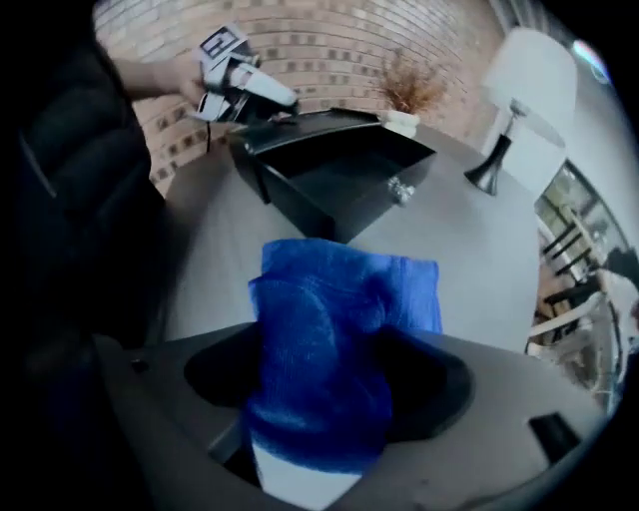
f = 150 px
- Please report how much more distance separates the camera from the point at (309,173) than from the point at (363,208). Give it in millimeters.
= 86
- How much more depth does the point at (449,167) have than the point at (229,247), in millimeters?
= 108
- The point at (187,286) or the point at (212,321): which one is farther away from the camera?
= point at (187,286)
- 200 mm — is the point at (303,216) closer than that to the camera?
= Yes.
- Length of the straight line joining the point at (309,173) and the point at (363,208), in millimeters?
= 133
